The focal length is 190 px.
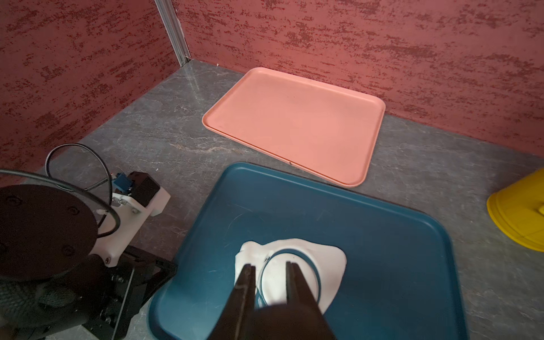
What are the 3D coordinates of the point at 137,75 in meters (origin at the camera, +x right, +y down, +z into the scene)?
(-0.405, -0.263, 0.591)

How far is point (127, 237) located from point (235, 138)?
26.3cm

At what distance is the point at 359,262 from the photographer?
27.7cm

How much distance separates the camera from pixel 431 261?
0.895ft

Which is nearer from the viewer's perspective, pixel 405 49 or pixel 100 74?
pixel 405 49

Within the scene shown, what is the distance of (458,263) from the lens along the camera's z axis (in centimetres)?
27.3

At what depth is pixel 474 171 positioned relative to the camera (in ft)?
1.162

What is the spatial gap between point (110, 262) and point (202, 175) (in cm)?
20.9

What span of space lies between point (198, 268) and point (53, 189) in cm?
20.4

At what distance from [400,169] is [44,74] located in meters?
0.777

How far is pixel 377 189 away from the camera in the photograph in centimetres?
34.6

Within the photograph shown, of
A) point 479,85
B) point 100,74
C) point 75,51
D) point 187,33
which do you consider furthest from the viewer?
point 187,33

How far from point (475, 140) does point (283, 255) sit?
0.454 m

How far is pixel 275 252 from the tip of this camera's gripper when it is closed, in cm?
20.3

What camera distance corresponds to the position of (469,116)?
0.403 meters

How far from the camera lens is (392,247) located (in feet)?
0.938

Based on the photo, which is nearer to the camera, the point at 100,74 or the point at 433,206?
the point at 433,206

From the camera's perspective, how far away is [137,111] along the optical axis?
509 millimetres

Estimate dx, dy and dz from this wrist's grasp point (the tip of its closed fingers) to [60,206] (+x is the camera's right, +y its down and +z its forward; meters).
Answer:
(-0.138, -0.026, 0.031)

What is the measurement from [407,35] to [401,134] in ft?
0.579

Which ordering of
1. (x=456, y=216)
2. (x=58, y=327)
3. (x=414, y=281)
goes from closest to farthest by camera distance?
(x=58, y=327) < (x=414, y=281) < (x=456, y=216)

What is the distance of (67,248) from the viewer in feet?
0.385

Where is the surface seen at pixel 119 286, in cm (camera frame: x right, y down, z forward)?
(-14.3, 10.8, 18.4)

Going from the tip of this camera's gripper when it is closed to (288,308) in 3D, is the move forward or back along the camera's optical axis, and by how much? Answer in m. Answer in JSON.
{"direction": "back", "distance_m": 0.028}

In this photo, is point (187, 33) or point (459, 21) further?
point (187, 33)

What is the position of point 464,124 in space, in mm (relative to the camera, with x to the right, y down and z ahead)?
(430, -85, 417)

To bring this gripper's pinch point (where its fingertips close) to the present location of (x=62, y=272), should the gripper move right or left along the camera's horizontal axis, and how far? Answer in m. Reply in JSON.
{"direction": "left", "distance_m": 0.120}
